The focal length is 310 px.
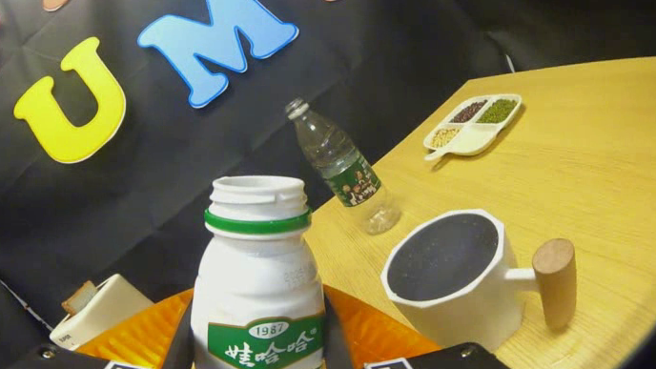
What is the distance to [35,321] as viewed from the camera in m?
0.516

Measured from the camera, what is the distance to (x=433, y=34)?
876 mm

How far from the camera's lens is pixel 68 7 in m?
0.538

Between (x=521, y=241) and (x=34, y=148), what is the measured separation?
1008 mm

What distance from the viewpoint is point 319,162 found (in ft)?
1.244

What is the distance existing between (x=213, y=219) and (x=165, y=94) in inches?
28.23

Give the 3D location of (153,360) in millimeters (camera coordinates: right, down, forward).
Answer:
(-50, 66, 72)

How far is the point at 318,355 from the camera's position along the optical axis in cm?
11.3

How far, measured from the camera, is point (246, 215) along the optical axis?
0.335 feet

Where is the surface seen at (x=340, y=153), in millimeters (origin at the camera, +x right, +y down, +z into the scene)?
(16, -42, 376)

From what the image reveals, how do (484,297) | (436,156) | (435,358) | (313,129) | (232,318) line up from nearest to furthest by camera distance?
(435,358), (232,318), (484,297), (313,129), (436,156)

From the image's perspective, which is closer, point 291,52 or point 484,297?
point 484,297

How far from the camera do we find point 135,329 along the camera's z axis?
3.45 inches

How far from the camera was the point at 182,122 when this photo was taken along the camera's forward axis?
0.686m

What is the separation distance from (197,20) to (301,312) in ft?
2.836

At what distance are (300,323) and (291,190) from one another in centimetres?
5.7

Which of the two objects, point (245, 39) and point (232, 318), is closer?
point (232, 318)
